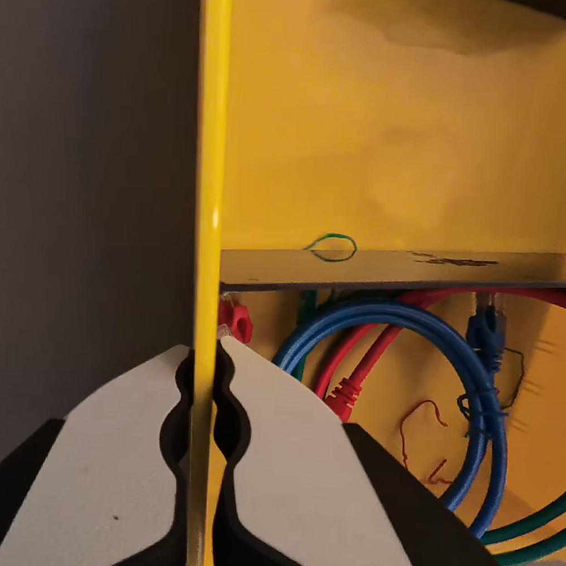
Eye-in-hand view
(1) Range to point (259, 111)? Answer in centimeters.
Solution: About 19 centimeters
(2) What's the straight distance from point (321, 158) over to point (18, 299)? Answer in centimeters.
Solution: About 14 centimeters
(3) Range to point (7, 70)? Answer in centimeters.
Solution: About 17 centimeters
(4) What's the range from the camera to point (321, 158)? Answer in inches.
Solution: About 8 inches
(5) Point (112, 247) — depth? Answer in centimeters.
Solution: About 19 centimeters
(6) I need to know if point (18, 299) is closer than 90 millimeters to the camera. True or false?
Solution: False
